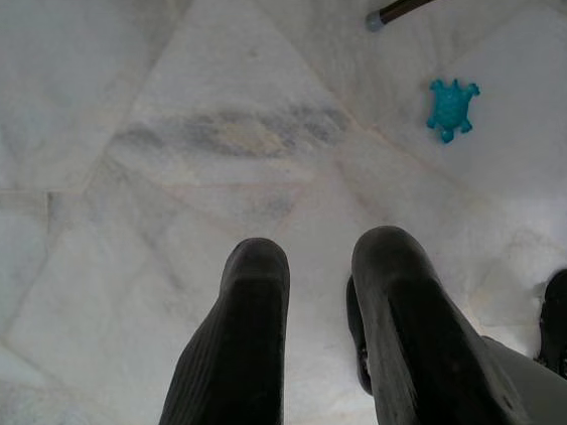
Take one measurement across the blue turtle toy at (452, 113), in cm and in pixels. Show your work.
Actual size: about 8.7 cm
Edges: (450, 140), (456, 79)
Size in pixels = sqrt((456 - 450)^2 + (140 - 79)^2) = 61 px
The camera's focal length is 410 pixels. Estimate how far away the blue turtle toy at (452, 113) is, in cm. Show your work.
Depth = focal length * actual size / size in pixels = 410 * 8.7 / 61 = 58.5 cm
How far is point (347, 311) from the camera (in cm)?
64.0
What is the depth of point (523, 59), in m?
0.601
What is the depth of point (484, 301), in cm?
62.5
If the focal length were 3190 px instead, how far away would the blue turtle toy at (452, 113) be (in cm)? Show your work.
Depth = focal length * actual size / size in pixels = 3190 * 8.7 / 61 = 455.0 cm
